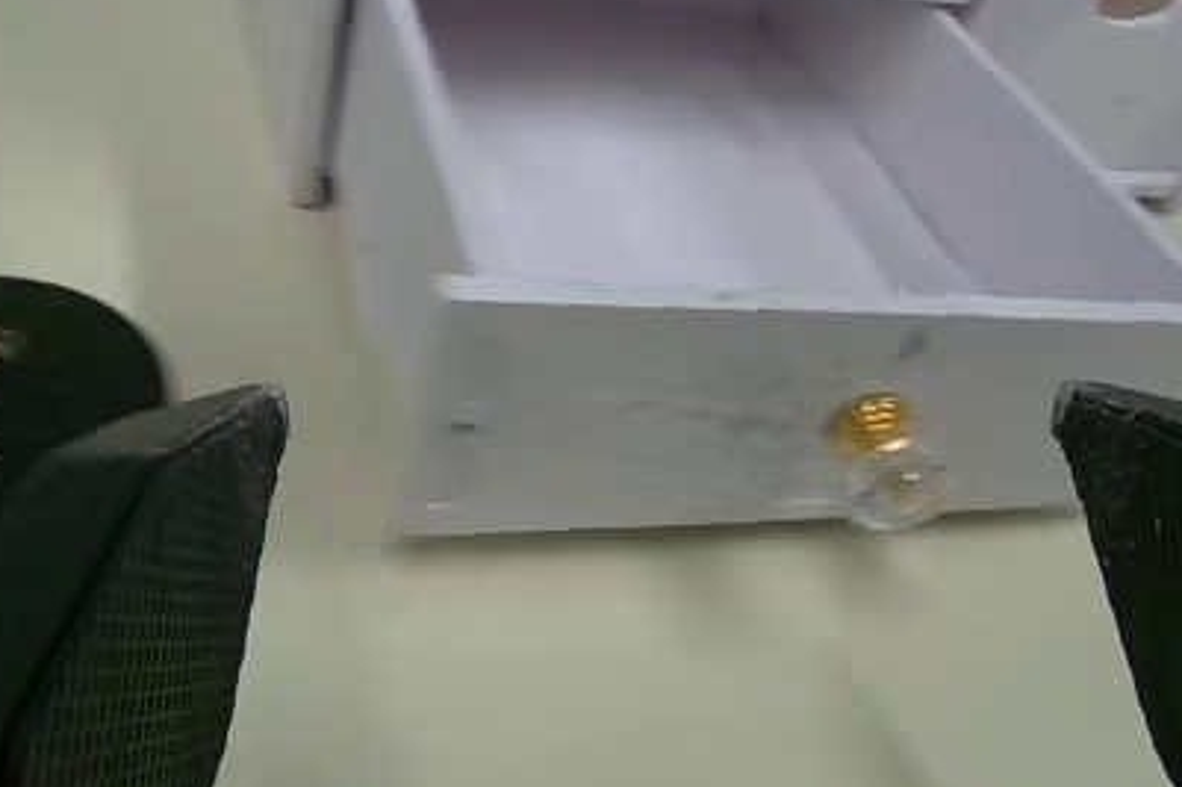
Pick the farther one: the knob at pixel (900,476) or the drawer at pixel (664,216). The drawer
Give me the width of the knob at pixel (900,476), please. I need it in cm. 1.4 cm
